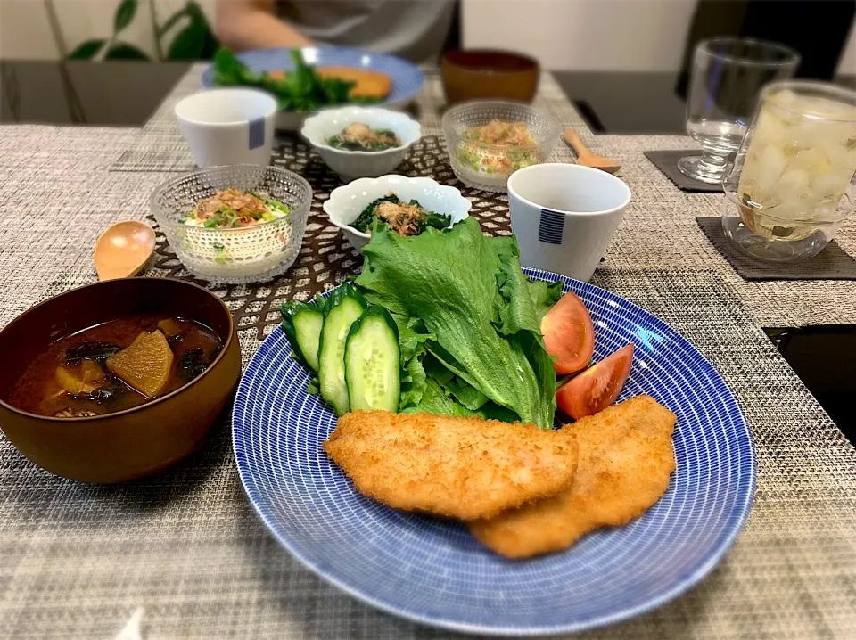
<question>Tell me if the fried fish fillet near column 450, row 461 is farther away than the glass bowl near column 242, row 242.</question>
<answer>no</answer>
<question>Tell me if the surface at column 824, row 259 is farther away than the green leaf lettuce near column 465, row 323.</question>
<answer>yes</answer>
<question>Tell me if the white scalloped bowl near column 395, row 184 is farther away than the small blue and white plate near column 334, row 59.</question>
<answer>no</answer>
<question>Tell me if the surface at column 854, row 547 is farther away than the surface at column 728, row 251.</question>
<answer>no</answer>
<question>How far away from the viewer does the surface at column 232, row 508 sit?</question>
<answer>approximately 15.2 inches</answer>
